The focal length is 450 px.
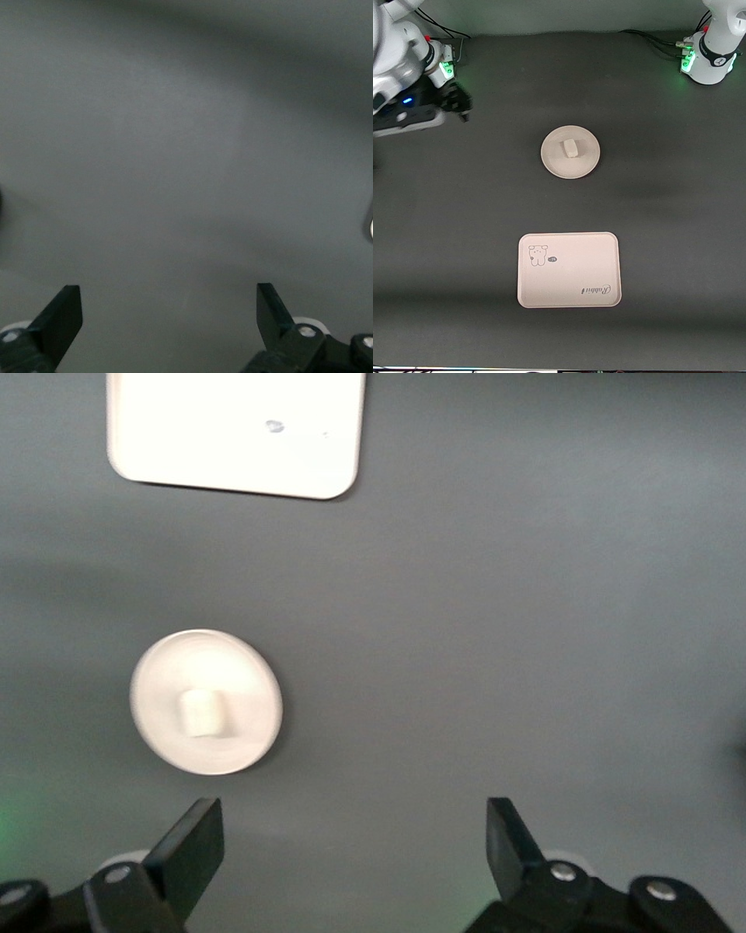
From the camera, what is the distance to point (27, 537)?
590 mm

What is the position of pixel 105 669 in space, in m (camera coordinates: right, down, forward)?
(-0.372, 0.021, 0.616)

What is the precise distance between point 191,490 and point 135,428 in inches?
3.95

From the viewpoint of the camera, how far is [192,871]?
128 millimetres

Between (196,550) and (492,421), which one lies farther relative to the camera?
(196,550)

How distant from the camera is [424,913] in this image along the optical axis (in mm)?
649

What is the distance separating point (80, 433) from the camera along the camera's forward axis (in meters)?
0.561

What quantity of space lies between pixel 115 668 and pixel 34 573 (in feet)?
0.532

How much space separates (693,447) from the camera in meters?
0.513

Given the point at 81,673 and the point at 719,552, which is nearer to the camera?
the point at 719,552

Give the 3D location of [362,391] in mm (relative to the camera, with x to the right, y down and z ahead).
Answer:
(-17, -309, 525)

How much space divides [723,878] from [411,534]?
62.4cm

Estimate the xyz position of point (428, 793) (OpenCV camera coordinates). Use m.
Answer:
(0.071, 0.189, 0.614)

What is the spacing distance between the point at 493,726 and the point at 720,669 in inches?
11.35

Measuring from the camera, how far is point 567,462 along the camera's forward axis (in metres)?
0.526

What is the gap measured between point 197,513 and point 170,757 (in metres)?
0.330

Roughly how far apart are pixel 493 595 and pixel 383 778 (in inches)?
11.13

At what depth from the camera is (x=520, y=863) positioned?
0.112m

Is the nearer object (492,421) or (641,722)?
(492,421)

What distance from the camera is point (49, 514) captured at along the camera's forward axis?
58.3 centimetres

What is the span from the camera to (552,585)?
0.553 m
